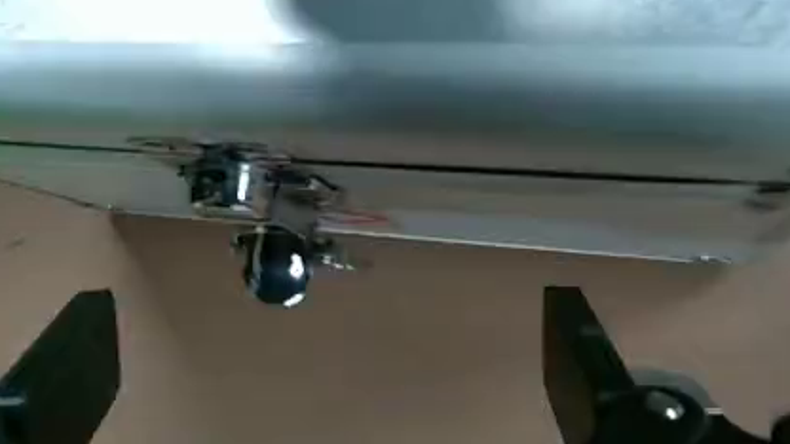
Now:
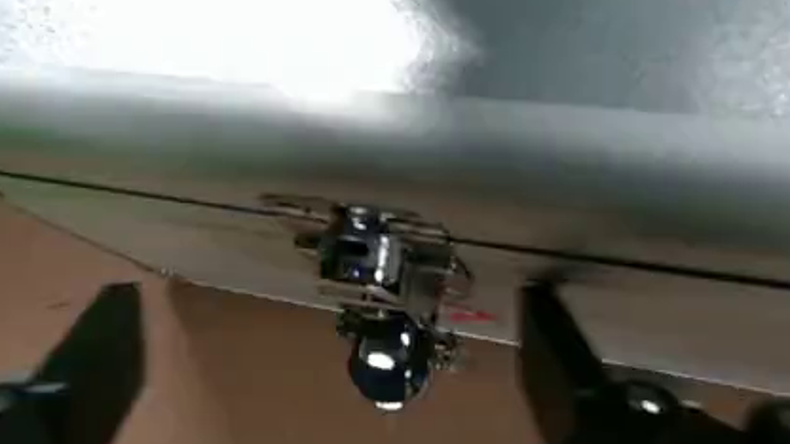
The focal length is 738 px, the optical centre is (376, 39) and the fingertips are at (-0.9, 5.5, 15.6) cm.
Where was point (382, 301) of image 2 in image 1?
[250, 218]
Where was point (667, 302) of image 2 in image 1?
[512, 196]
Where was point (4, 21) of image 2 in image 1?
out of view
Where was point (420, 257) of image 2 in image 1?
[280, 178]
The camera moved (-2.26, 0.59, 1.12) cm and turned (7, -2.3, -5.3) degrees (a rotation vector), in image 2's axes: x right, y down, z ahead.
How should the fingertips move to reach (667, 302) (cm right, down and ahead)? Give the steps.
Same point in image 1: (512, 196)
Lens distortion: small
Corrected for the turn = (512, 196) rotated by (-7, 2.3, 5.3) degrees = (528, 309)
Shift in x = 528 - 667 = -139 px
Pixels from centre = 528 - 376 = 152 px
Depth = (focal length × move right - pixels from centre × move ahead) / shift = (738 × (-2.26) - 152 × 1.12) / (-139) = (-1667.88 - 170.24) / (-139) = -1838.12 / (-139) = 13.2 cm
Right of the camera = (x - centre x) × depth / focal length = (667 - 376) × 13.2 / 738 = 5.2 cm
Down from the camera = (y - centre y) × depth / focal length = (302 - 39) × 13.2 / 738 = 4.7 cm
From the fingertips = (right, down, depth) - fingertips = (5.2, 4.7, 13.2) - (-0.9, 5.5, 15.6) = (6.1, -0.8, -2.4) cm
Between the fingers? no
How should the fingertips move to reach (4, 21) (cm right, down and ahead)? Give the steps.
Same point in image 1: out of view, so can't triangulate
Depth by eye ≈ 14.7 cm
Right of the camera = (x - centre x) × depth / focal length = (4 - 376) × 14.7 / 738 = -7.4 cm
Down from the camera = (y - centre y) × depth / focal length = (21 - 39) × 14.7 / 738 = -0.4 cm
From the fingertips = (right, down, depth) - fingertips = (-7.4, -0.4, 14.7) - (-0.9, 5.5, 15.6) = (-6.5, -5.9, -0.9) cm
Between the fingers? no
